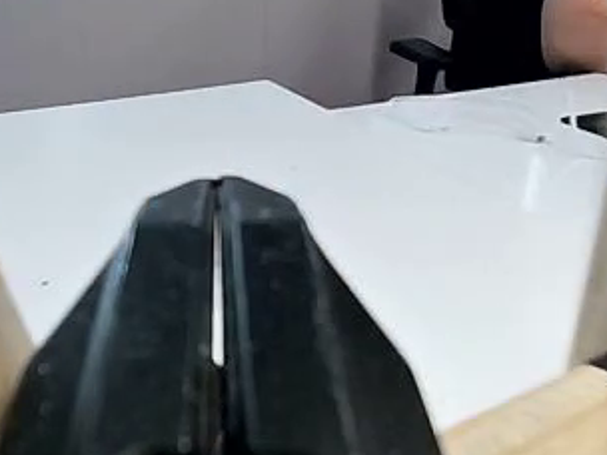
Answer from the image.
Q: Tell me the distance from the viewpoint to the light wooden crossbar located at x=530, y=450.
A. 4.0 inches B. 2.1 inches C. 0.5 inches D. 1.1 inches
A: A. 4.0 inches
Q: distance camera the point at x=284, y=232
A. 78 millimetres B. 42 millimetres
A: A. 78 millimetres
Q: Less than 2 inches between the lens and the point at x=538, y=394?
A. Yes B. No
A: B. No
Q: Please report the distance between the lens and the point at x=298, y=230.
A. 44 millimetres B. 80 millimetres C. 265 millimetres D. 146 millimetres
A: B. 80 millimetres
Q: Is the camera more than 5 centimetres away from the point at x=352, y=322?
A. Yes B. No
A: A. Yes
